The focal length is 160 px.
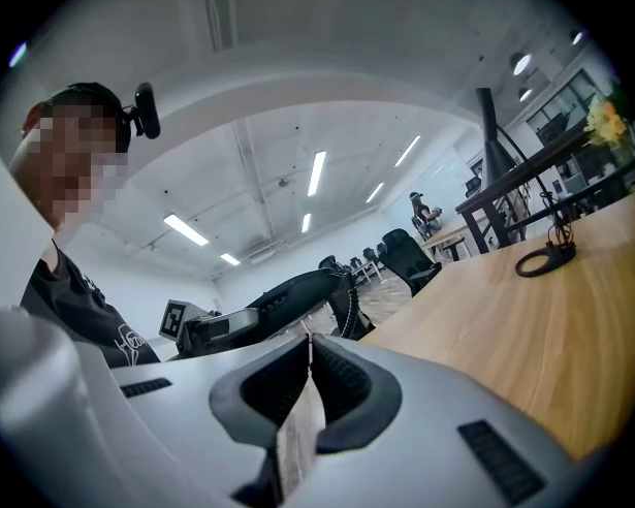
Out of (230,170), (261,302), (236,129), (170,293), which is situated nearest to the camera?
(261,302)

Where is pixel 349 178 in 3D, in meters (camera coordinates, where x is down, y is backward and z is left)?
(-2.541, -4.880, -1.079)

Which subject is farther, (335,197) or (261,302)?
(335,197)

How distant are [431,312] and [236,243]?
4993 mm

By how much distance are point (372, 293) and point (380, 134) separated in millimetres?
4430

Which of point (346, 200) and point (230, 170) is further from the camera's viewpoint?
point (346, 200)

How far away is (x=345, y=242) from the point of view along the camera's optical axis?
18.553 feet

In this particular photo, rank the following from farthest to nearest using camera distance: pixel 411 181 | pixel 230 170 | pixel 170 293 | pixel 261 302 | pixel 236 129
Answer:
1. pixel 411 181
2. pixel 170 293
3. pixel 230 170
4. pixel 236 129
5. pixel 261 302

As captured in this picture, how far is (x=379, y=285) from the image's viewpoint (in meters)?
4.34

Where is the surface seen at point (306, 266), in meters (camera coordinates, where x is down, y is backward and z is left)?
(0.446, -5.327, 0.391)

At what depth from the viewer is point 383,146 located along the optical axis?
412.2 centimetres

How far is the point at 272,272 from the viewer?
17.122 ft

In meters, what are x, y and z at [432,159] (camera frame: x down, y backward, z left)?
(-3.050, -3.949, -3.712)

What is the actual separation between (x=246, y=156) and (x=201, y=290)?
4.13 metres

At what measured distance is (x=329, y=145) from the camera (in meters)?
3.24

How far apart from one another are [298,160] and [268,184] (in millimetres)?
874

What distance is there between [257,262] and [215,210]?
2.65 meters

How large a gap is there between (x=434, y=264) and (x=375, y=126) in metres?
3.92

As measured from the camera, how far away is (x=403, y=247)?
1.47m

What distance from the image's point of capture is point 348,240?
568.2cm

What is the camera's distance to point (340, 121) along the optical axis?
8.964 feet

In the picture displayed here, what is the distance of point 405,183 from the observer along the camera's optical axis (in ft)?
16.95

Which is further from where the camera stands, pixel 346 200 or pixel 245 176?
pixel 346 200
